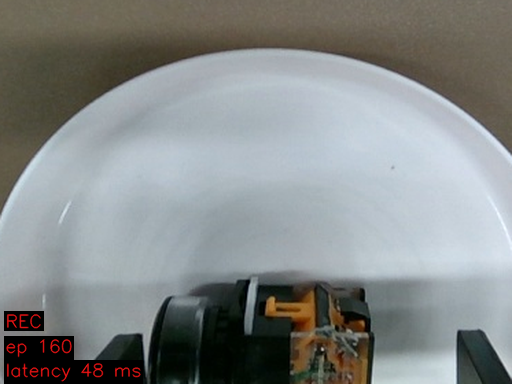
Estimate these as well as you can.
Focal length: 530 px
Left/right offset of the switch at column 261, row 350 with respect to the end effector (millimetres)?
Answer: Left by 10 mm.
